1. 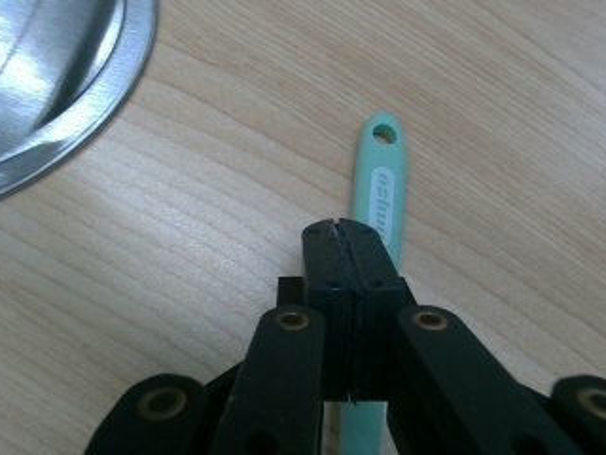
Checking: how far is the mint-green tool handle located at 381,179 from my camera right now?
about 12.3 cm
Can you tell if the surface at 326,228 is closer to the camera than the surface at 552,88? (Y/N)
Y
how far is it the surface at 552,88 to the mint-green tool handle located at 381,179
about 8.0 cm
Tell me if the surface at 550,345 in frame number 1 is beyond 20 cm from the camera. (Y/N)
N
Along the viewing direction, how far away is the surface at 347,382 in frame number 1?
about 7.7 cm
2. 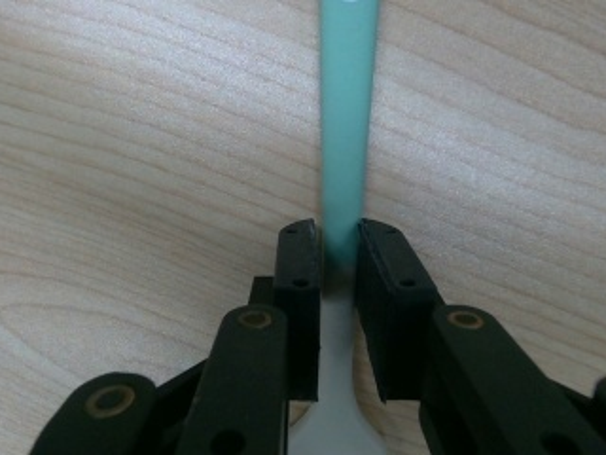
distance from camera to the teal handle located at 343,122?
about 10.4 cm
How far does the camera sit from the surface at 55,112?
about 11.1 cm
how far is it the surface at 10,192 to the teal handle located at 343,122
about 9.4 cm
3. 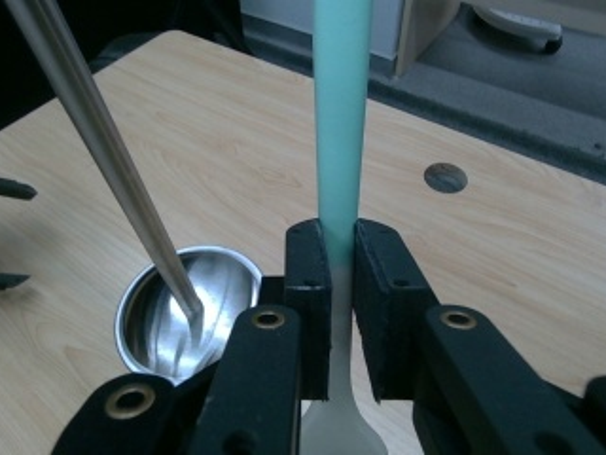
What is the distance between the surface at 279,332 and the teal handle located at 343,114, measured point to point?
about 4.4 cm
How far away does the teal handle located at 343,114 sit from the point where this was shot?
about 8.2 cm
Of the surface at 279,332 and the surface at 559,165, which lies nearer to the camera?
the surface at 279,332
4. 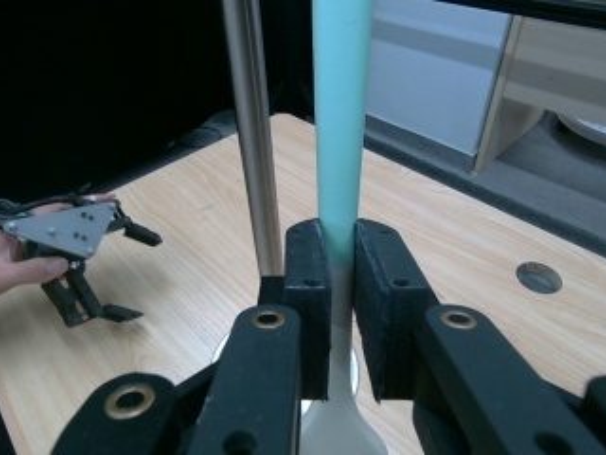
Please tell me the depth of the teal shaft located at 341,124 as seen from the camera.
about 8.4 cm
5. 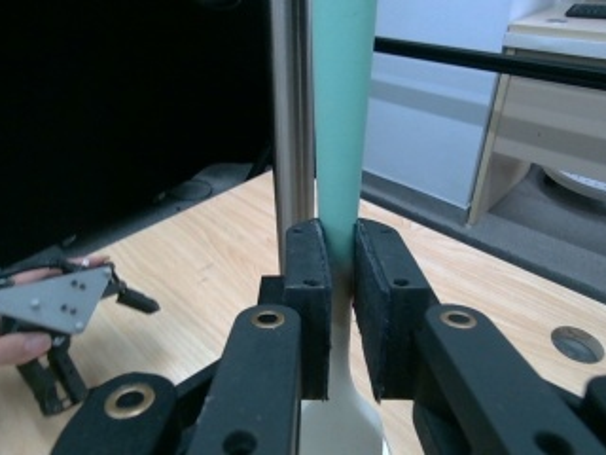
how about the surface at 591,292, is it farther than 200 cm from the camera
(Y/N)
N
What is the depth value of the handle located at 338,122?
about 8.4 cm
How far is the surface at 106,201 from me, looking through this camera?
about 166.1 cm
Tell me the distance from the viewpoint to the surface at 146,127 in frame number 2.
about 11.0 cm
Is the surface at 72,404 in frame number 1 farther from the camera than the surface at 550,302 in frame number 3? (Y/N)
N
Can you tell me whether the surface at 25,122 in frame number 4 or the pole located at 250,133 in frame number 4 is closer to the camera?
the pole located at 250,133 in frame number 4
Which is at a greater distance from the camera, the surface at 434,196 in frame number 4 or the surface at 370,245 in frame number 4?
the surface at 434,196 in frame number 4
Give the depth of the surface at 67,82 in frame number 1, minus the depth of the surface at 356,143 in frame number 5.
3.7 cm
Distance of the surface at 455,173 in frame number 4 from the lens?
about 165.9 cm
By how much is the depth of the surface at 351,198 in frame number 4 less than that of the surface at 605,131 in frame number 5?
114.9 cm
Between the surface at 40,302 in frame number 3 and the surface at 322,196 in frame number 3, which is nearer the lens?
the surface at 322,196 in frame number 3
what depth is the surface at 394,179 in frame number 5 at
about 185.5 cm
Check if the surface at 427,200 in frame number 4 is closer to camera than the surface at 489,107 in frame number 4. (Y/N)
Y
